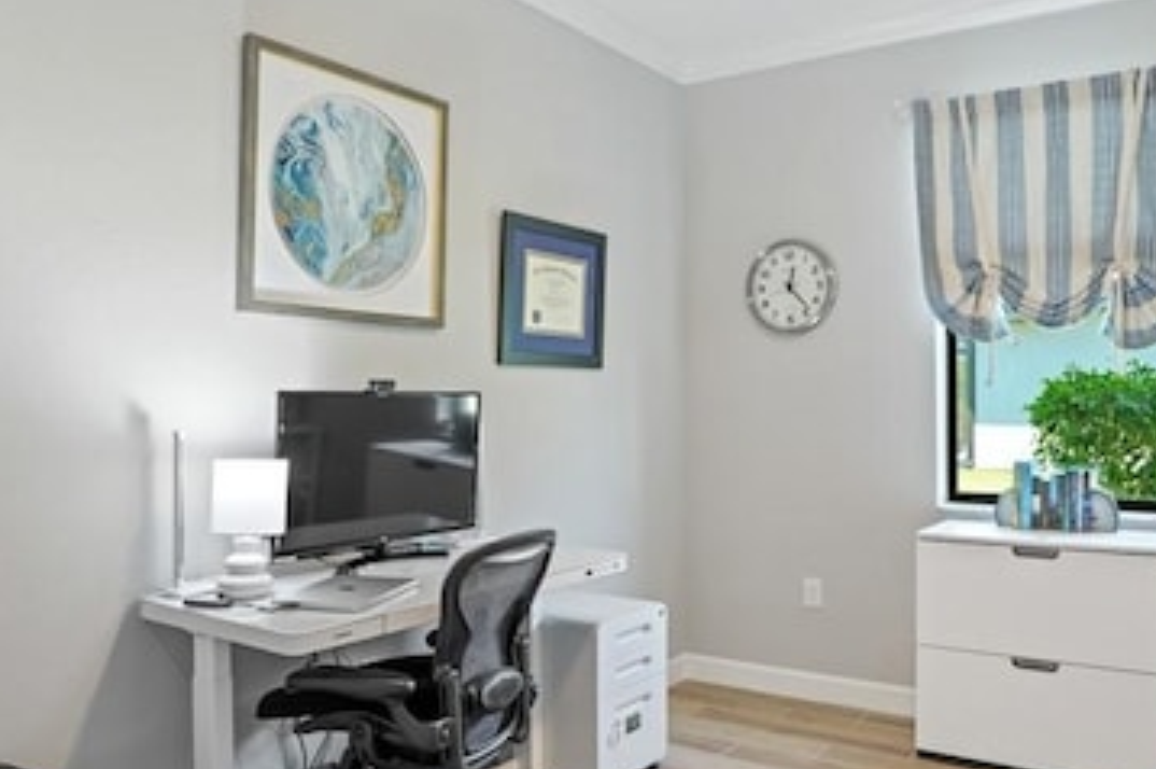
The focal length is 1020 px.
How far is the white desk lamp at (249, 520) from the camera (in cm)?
233.4
